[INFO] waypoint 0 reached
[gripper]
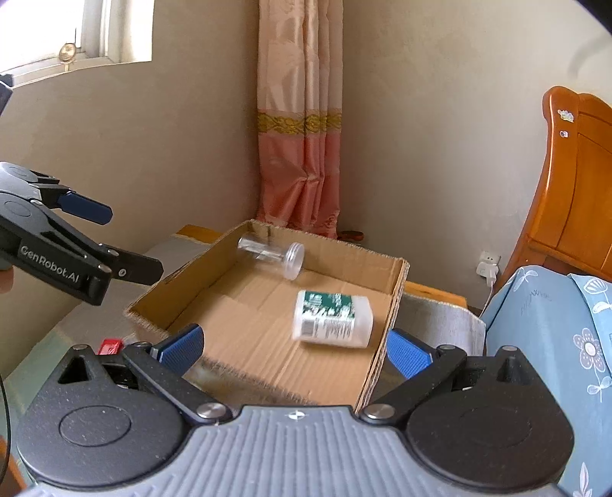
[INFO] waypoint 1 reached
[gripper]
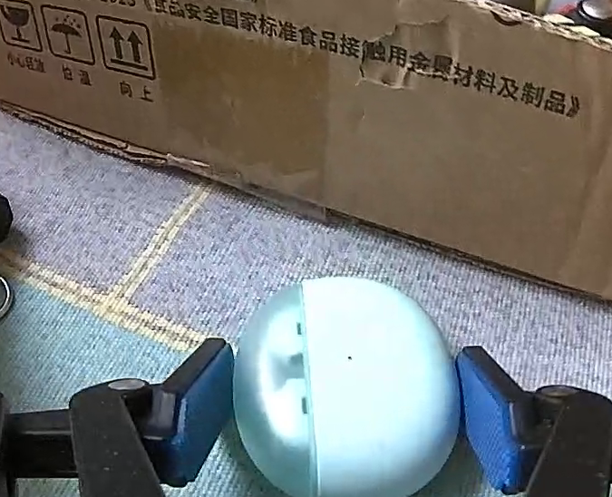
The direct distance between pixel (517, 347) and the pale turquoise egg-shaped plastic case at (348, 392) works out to 0.07 m.
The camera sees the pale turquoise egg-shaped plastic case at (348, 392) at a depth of 0.13 m.
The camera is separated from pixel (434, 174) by 0.17 m.
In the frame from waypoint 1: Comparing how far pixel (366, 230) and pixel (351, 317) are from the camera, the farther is pixel (366, 230).
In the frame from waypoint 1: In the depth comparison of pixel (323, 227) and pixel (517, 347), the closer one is pixel (517, 347).
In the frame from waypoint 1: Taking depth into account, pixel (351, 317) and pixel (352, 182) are 0.06 m apart.
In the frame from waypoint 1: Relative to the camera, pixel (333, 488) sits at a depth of 0.12 m.
